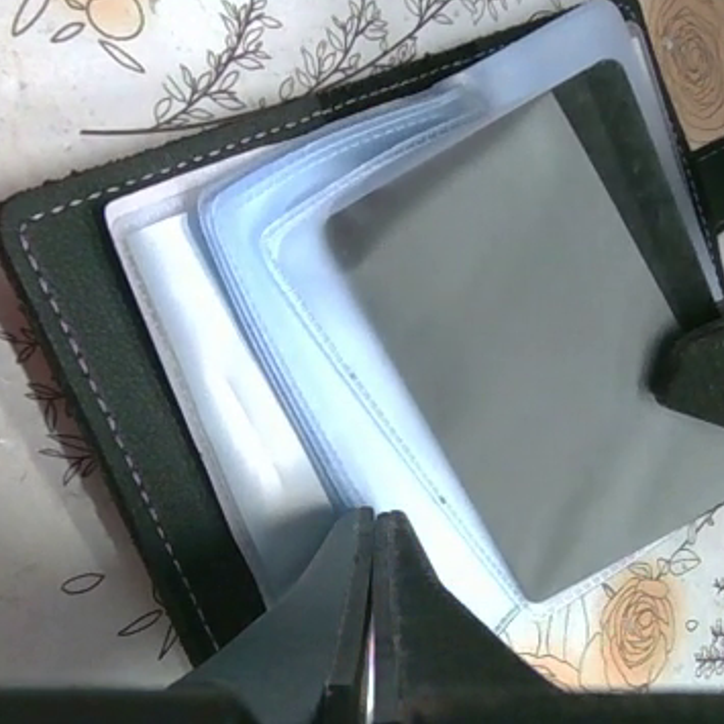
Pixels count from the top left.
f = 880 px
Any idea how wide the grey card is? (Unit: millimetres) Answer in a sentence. The true width of the grey card is 46 mm.
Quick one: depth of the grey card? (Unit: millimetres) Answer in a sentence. The depth of the grey card is 144 mm.
